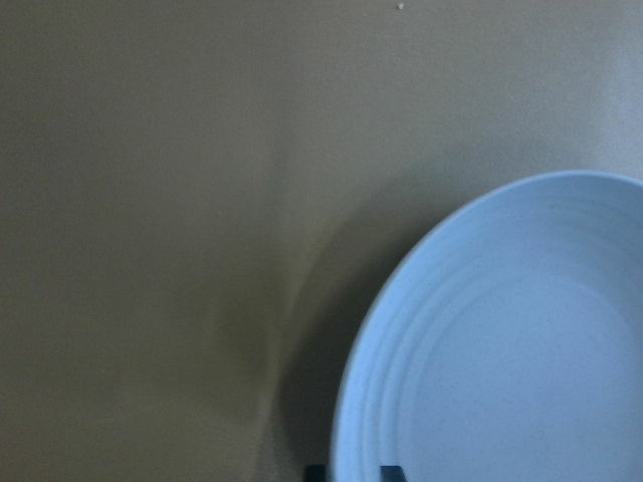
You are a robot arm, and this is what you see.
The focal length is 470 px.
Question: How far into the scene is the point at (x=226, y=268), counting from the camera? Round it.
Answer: Roughly 18 centimetres.

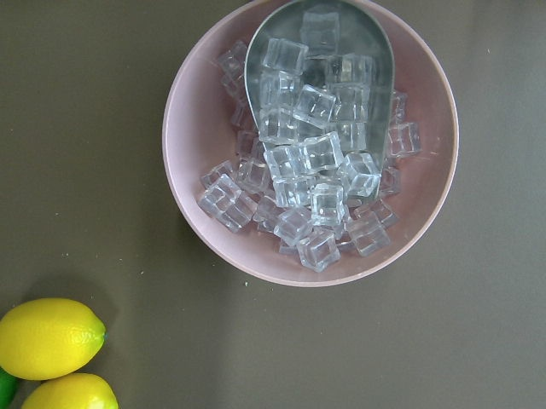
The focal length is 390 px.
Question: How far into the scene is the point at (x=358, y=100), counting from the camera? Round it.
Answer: Roughly 27 centimetres.

